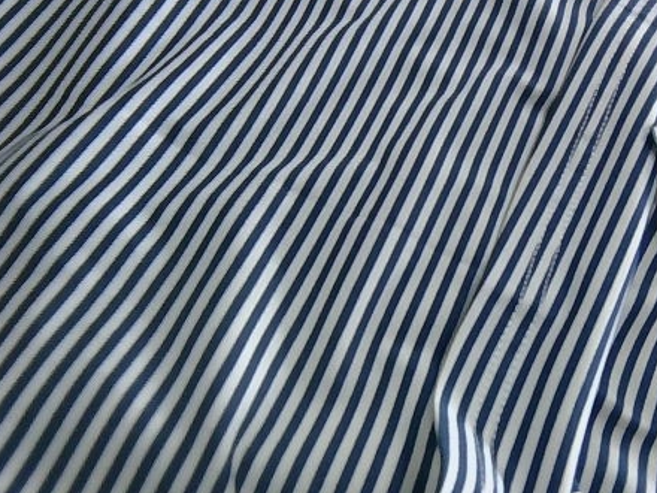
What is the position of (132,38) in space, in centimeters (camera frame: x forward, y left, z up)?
(25.7, 7.1, 7.5)

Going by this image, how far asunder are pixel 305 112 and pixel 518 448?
0.135 meters

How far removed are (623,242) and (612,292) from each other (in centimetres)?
1.9

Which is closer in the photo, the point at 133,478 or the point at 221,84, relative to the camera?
the point at 133,478

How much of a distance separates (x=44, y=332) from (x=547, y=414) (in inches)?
5.66

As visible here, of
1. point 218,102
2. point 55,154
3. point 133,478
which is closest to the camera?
point 133,478

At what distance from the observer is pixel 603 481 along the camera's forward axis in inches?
7.61

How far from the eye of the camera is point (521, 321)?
8.22 inches

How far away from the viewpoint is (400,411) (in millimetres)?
195

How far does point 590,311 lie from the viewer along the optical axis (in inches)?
8.30

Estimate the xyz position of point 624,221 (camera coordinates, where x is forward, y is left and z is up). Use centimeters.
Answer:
(22.6, -9.9, 0.8)

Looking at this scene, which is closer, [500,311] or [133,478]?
[133,478]

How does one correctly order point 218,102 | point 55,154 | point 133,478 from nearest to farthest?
1. point 133,478
2. point 55,154
3. point 218,102

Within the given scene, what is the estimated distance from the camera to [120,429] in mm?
185

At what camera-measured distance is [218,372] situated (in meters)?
0.196

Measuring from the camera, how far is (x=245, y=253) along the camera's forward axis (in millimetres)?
215

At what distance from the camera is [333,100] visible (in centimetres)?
25.2

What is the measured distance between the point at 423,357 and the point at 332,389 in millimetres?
29

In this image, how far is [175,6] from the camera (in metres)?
0.266

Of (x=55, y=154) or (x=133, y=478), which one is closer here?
(x=133, y=478)

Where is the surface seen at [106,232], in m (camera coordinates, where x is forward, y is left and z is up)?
(0.215, 0.067, 0.004)

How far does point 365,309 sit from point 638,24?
164mm
